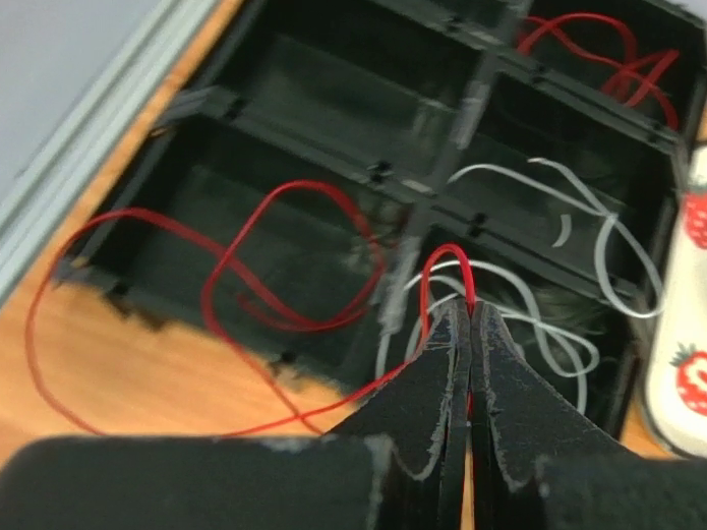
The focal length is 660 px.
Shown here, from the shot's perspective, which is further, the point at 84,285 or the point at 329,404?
the point at 329,404

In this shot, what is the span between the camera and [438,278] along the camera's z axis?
1.439 ft

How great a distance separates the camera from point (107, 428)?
1.337 ft

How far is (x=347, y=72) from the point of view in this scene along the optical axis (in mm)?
492

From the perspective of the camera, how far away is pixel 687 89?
492mm

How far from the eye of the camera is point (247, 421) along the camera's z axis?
16.34 inches

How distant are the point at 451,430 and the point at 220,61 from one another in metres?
0.404

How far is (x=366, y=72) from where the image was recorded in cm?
49.3

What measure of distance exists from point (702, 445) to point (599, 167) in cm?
21.2

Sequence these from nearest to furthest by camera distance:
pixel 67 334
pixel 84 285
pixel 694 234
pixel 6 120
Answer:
pixel 84 285
pixel 67 334
pixel 6 120
pixel 694 234

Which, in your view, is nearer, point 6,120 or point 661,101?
point 6,120

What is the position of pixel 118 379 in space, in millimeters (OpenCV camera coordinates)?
(-133, 66, 416)

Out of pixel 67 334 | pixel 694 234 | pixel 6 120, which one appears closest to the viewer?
pixel 67 334

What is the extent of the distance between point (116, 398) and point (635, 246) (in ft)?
1.142

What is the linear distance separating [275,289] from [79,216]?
0.128 metres

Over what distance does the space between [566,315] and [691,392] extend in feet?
0.387

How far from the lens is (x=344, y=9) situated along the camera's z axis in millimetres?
444

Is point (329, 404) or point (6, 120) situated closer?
point (329, 404)

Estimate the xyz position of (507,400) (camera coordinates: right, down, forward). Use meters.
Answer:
(0.021, 0.019, 0.089)

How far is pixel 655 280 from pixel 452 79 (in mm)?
198

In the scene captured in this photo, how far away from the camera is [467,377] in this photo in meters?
0.100

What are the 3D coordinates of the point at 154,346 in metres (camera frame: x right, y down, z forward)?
(-0.116, 0.048, 0.424)

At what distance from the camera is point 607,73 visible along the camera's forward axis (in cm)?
52.4
